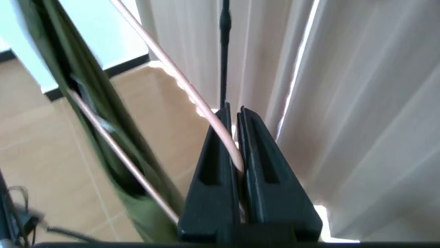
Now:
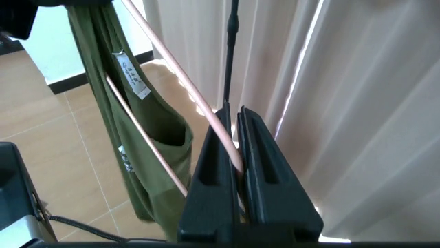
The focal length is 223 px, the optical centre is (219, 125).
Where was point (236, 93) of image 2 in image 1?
[235, 93]
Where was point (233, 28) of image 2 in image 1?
[226, 25]
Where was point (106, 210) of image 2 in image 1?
[104, 219]
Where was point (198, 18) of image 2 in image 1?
[191, 18]
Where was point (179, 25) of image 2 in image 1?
[172, 26]
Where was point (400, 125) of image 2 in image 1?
[410, 122]
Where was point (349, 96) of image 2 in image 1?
[353, 93]
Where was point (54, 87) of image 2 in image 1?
[50, 94]
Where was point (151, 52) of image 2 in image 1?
[147, 55]
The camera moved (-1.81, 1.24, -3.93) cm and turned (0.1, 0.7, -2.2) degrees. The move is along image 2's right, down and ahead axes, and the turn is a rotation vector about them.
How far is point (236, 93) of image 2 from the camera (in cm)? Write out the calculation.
Same point in image 1: (235, 93)
Lens distortion: small
With the camera's turn undone = (235, 93) rotated by (-0.1, -0.7, 2.2) degrees = (233, 94)
Disparity in x = 233 - 236 = -3 px, too small to triangulate
Depth by eye ~ 113.4 cm
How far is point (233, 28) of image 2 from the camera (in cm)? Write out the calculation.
Same point in image 1: (226, 25)
Lens distortion: small
With the camera's turn undone = (226, 25) rotated by (-0.1, -0.7, 2.2) degrees = (227, 26)
Disparity in x = 227 - 233 = -6 px, too small to triangulate
Depth by eye ~ 64.3 cm
